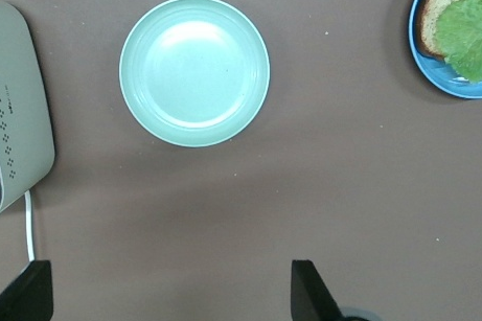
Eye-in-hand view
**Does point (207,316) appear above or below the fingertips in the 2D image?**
below

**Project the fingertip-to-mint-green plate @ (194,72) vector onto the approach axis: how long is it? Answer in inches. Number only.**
15.8

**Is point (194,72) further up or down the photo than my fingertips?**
up

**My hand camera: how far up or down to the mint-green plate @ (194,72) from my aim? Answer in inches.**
3.4 up

